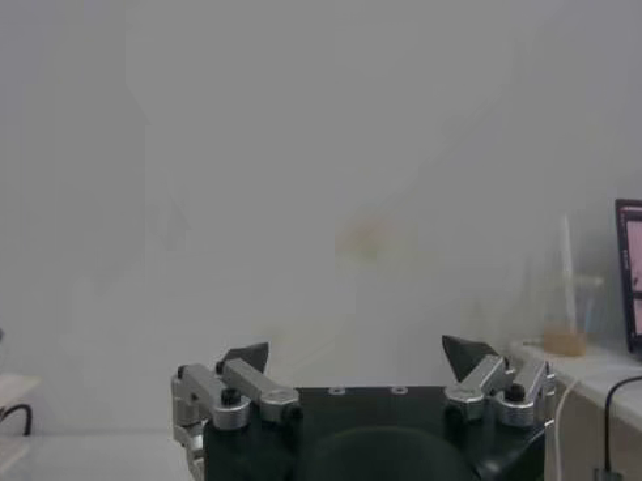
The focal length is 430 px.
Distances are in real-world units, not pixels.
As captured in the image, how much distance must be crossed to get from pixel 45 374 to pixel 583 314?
33.47 inches

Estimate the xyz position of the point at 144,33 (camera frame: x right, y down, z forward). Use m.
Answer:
(-0.274, -0.321, 0.681)

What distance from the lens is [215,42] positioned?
0.691m

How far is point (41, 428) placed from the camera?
66.6 cm

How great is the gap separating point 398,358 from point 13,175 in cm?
67.4

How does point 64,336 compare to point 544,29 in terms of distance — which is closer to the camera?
point 64,336

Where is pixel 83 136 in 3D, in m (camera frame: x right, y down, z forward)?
(-0.367, -0.160, 0.678)

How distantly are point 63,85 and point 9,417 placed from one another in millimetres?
513

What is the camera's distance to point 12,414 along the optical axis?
66.4cm

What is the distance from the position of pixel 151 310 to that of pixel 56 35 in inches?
17.44

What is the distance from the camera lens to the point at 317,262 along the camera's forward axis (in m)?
0.715

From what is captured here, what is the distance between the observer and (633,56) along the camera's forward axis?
30.02 inches

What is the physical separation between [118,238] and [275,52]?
1.265 feet

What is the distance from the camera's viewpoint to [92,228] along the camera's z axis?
0.680 m

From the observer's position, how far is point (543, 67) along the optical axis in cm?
74.6

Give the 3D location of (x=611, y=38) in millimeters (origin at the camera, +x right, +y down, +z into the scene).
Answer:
(525, -365, 756)

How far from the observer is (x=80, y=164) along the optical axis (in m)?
0.678

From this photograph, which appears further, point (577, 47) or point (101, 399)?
point (577, 47)

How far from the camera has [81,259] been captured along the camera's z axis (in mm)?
679
